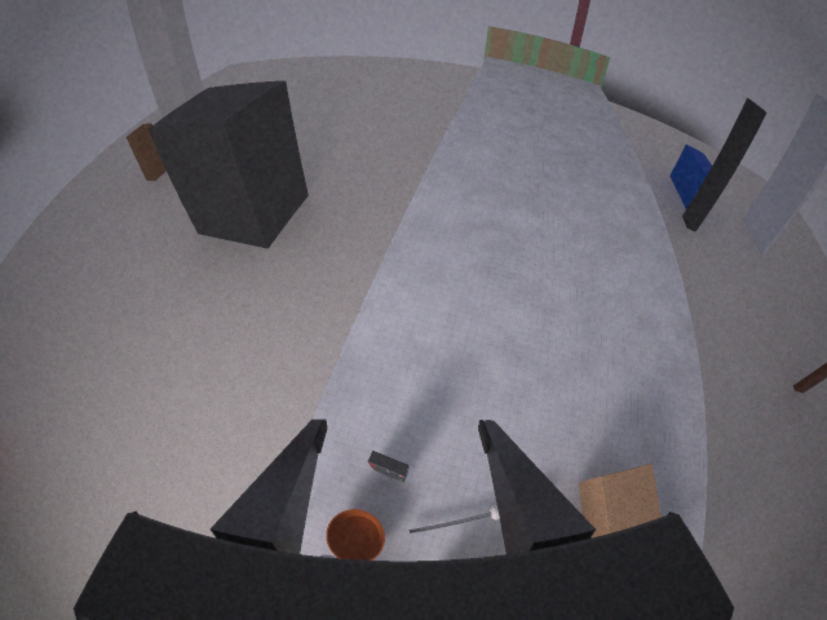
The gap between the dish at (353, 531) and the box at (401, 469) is 4.3 cm.
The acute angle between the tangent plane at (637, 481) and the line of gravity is 90°.
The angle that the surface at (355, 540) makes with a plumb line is 90°.
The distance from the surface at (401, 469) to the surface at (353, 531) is 9.2 cm.
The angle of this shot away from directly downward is 34°.
